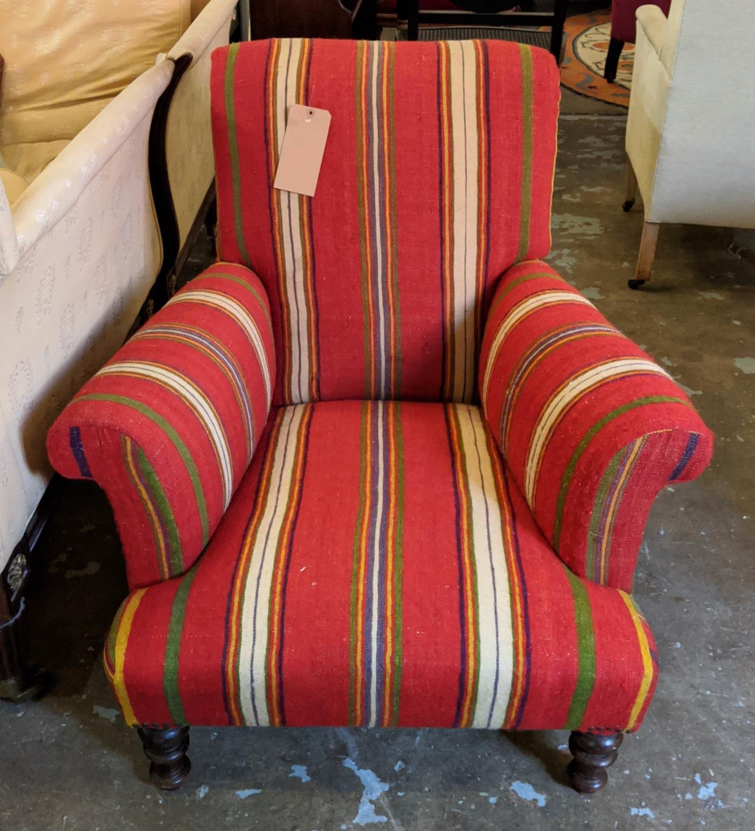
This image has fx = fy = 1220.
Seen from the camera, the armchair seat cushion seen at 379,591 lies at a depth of 1.436m.
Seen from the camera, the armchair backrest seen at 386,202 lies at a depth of 1.704m.
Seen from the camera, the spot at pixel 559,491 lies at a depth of 1.463m.
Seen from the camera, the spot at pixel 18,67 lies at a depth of 2.262m.
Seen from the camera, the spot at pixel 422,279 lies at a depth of 1.729m.
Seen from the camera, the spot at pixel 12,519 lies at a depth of 1.558m.
